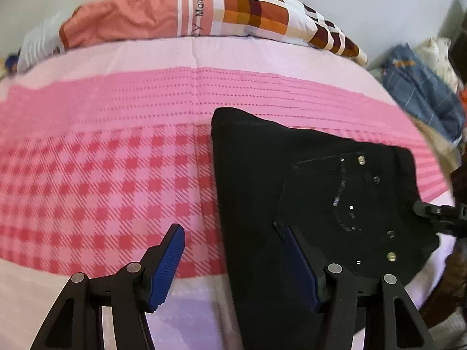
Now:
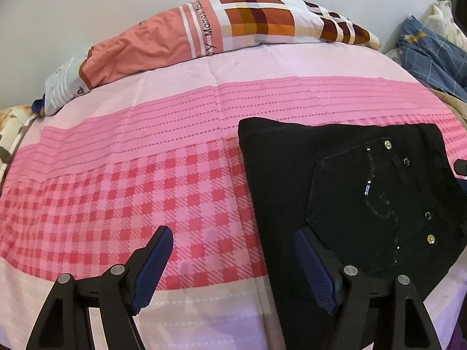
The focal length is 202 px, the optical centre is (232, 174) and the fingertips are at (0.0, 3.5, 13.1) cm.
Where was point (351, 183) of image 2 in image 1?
[321, 192]
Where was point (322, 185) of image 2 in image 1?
[290, 189]
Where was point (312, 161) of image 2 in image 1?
[286, 163]
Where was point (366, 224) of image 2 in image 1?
[328, 235]
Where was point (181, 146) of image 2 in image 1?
[148, 125]
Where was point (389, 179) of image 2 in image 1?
[359, 193]
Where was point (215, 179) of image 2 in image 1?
[180, 166]
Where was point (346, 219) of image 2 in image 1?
[310, 227]
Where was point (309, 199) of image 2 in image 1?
[279, 201]
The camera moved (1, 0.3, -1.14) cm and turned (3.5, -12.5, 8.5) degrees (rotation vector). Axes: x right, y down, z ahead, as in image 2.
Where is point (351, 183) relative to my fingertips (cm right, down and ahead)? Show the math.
Same point in image 1: (321, 192)
Lens distortion: too large to triangulate
Depth by eye ≈ 17.3 cm
Right of the camera ≈ 11.5 cm
Down from the camera ≈ 0.9 cm
Offset = (right, down, depth) - fingertips = (11.5, 0.9, 17.3) - (0.0, 3.5, 13.1) = (11.5, -2.6, 4.2) cm
Between the fingers? no
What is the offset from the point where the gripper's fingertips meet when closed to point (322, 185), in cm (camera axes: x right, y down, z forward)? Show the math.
Same point in image 1: (290, 189)
Lens distortion: too large to triangulate
Depth by eye ≈ 17.5 cm
Right of the camera ≈ 8.3 cm
Down from the camera ≈ 1.0 cm
Offset = (right, down, depth) - fingertips = (8.3, 1.0, 17.5) - (0.0, 3.5, 13.1) = (8.3, -2.5, 4.4) cm
Between the fingers? no
